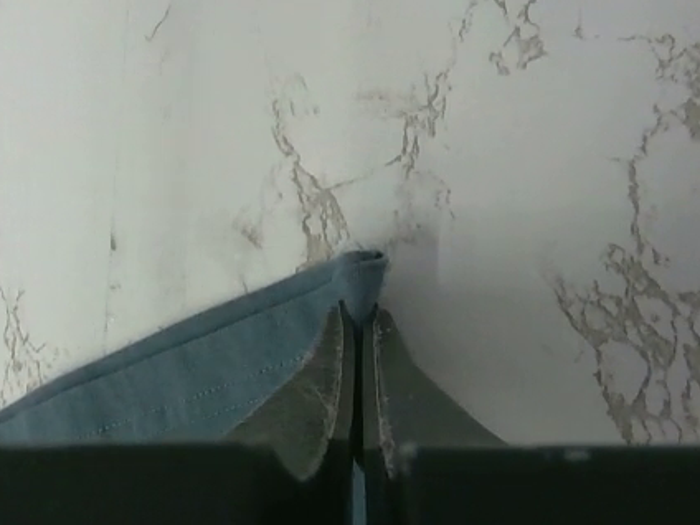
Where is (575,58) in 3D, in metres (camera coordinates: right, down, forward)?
(0.048, -0.044, 0.135)

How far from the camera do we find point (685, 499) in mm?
32

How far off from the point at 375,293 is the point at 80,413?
10.4 cm

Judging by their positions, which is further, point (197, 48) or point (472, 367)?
point (197, 48)

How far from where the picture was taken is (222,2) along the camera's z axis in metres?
0.179

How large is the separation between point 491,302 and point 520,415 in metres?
0.025

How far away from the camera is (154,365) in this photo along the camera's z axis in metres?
0.184

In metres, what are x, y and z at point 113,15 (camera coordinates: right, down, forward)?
(-0.073, -0.077, 0.198)

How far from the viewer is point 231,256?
174 mm

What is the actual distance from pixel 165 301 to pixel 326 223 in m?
0.055

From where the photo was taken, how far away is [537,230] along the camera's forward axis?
0.138 meters

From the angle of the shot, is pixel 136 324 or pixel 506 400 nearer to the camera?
pixel 506 400

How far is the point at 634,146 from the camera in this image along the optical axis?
0.425 feet

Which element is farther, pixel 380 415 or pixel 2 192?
pixel 2 192

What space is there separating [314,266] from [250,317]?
0.076ft

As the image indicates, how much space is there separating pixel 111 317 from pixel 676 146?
0.157 m

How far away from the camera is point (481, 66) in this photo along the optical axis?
14.5cm

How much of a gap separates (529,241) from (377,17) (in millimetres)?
67

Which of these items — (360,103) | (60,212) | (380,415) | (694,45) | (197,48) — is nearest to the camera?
(380,415)

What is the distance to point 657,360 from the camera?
0.127 m

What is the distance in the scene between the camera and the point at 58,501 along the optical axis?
34 mm

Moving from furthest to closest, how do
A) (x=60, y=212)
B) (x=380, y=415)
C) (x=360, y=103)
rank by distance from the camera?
(x=60, y=212)
(x=360, y=103)
(x=380, y=415)

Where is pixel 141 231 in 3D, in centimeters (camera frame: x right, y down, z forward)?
(-6.1, -0.9, 18.9)
